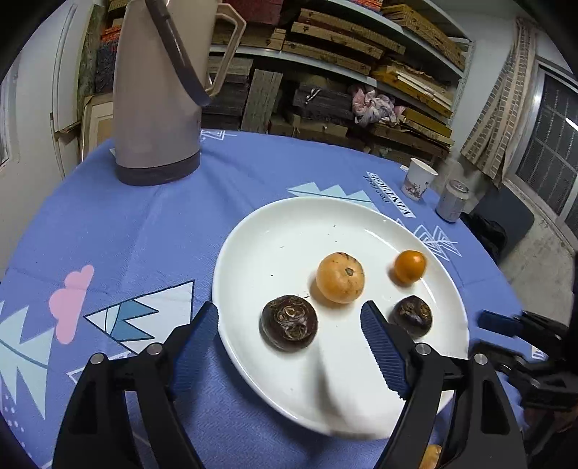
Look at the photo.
**Question:** relative to the paper cup, is the dark brown fruit at (288, 318) left or right in the picture?
**Answer:** left

**Question:** From what you can see, is the dark brown fruit at (288, 318) narrow enough to fit between fingers opened to 2.8 centimetres? (Y/N)
**Answer:** N

**Question:** Seen from the wrist camera, is moving the paper cup toward the white plate at (330, 386) a move to the right or to the left?
**Answer:** left

**Question:** the spot where the small jar at (454, 197) is: what camera-relative move (left/right, up/down, forward/back) gets the white plate at (330, 386) there? Report lengths in cm. No need to be exact.
**Answer:** right 34 / up 21 / forward 25

**Question:** If the paper cup is the reference, is the white plate at (330, 386) farther from the camera or closer?
**Answer:** closer

